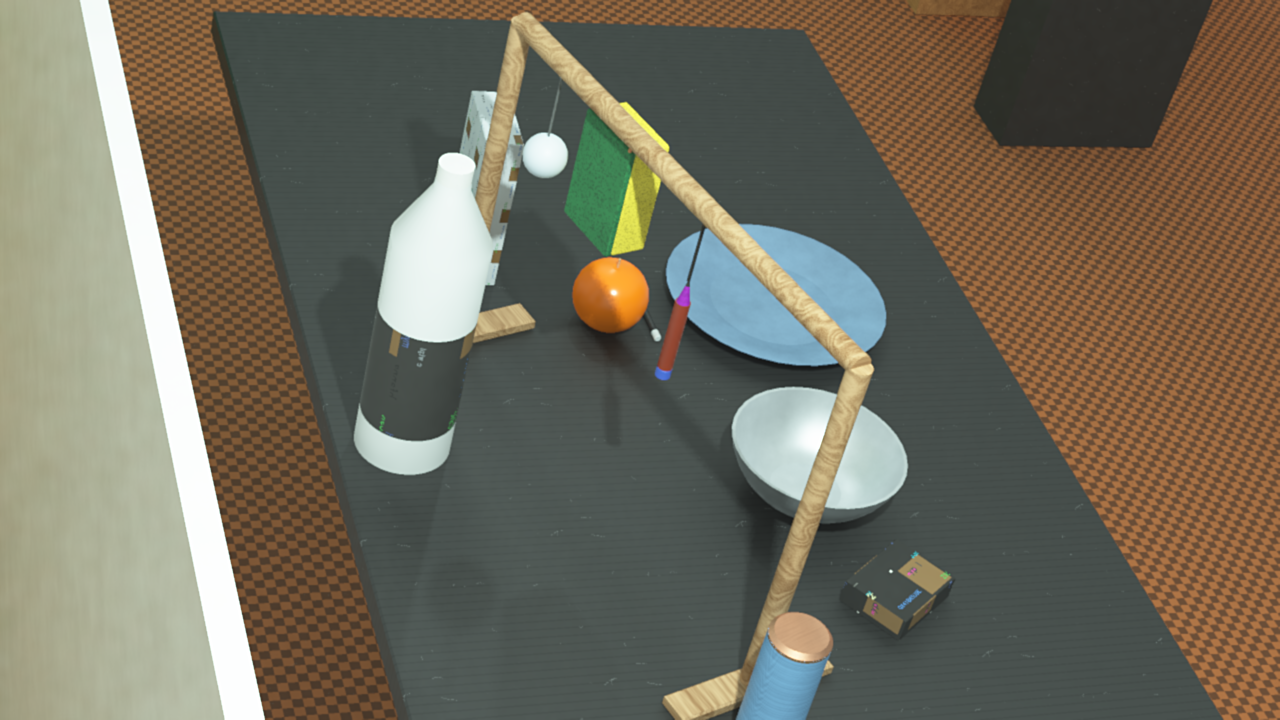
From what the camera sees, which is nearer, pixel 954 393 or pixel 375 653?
pixel 954 393

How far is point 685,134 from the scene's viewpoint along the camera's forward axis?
8.599ft

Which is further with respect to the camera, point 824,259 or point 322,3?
point 322,3

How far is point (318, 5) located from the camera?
3935 mm

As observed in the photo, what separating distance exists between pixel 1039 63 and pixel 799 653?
2.321 m

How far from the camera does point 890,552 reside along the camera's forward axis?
2.101m

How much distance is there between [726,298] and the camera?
7.830ft

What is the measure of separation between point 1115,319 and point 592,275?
5.419ft

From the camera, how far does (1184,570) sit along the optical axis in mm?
3258

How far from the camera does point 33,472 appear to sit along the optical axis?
211.7cm

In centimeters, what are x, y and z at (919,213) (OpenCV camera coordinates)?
(46.2, -24.2, 383.0)

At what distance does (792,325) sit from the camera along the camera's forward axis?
237.5cm

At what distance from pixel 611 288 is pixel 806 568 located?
1.160 feet

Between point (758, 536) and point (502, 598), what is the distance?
265mm

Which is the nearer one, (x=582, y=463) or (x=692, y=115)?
(x=582, y=463)

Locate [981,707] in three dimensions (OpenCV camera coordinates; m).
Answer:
(0.296, 0.301, 2.007)

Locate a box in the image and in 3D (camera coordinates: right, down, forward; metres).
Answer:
[897, 589], at (0.229, 0.205, 2.064)

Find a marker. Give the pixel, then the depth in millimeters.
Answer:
(673, 334), 1934 millimeters

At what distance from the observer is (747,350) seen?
7.553ft
